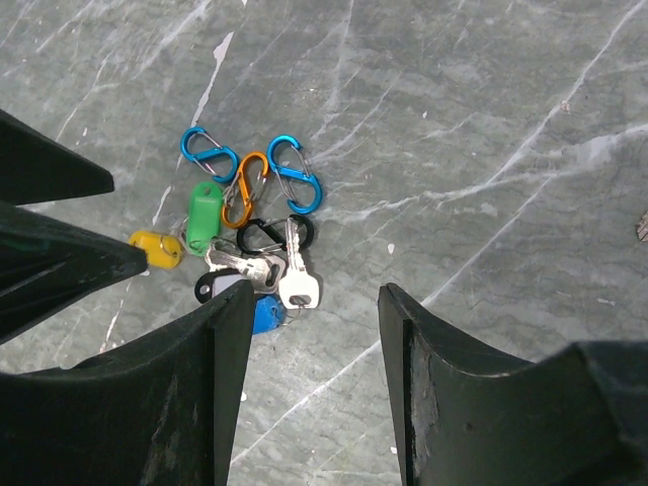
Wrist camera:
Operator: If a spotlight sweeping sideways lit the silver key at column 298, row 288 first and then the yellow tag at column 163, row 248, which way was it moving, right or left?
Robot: left
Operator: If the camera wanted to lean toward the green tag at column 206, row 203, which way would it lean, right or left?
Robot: left
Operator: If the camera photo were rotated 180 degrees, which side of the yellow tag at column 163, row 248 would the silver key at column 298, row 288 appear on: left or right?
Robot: left
